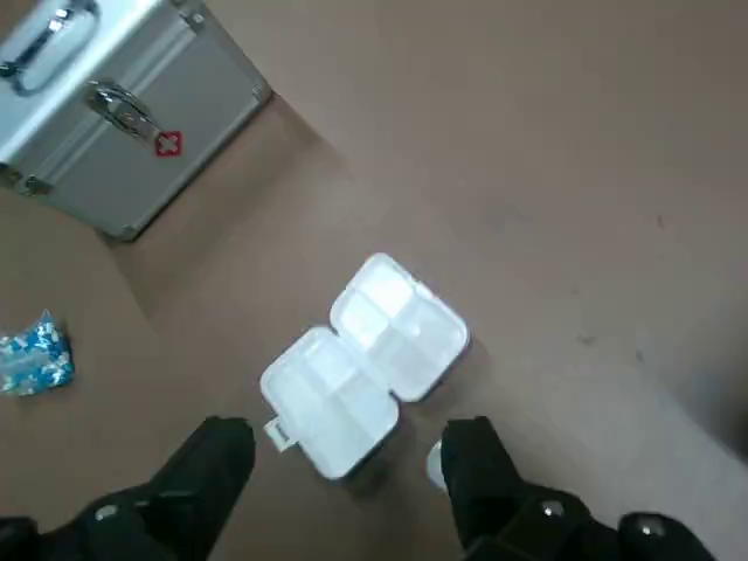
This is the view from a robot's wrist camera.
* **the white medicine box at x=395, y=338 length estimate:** 6.4 inches
